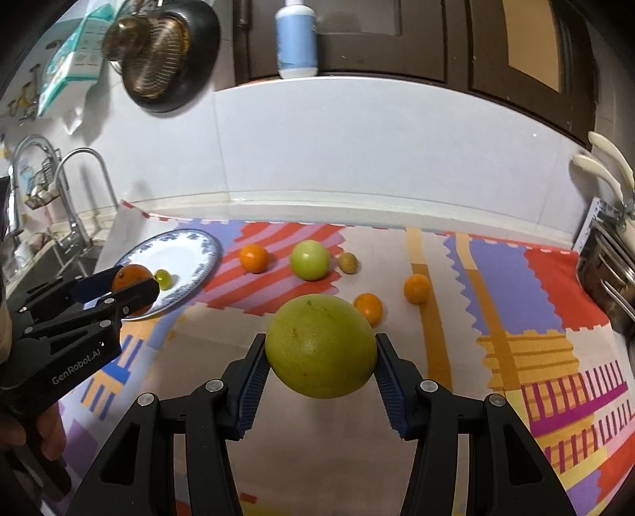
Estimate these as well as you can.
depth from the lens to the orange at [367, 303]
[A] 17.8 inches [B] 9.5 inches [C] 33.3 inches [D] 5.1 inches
B
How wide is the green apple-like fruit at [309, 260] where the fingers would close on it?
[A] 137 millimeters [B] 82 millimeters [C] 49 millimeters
C
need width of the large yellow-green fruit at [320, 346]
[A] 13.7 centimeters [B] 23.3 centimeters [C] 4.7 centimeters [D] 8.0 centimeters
C
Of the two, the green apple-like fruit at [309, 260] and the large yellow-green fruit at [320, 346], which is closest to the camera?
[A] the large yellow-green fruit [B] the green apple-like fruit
A
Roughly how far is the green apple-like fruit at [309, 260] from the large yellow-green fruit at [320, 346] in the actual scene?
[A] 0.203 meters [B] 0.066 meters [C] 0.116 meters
A
